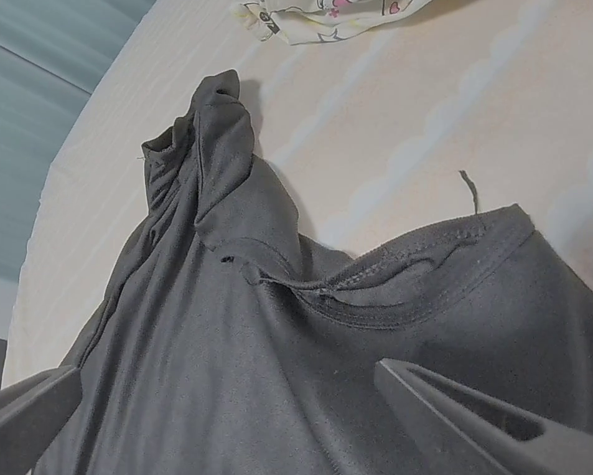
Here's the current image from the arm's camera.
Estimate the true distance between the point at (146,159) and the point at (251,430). Somewhere around 24.2 centimeters.
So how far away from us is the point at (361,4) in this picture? Roughly 19.5 centimeters from the viewpoint.
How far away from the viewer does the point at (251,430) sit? Looks like 16.2 centimeters.
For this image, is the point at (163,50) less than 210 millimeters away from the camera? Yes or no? No
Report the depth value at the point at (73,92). I'd estimate 119.7 centimeters.
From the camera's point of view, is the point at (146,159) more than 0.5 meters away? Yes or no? No
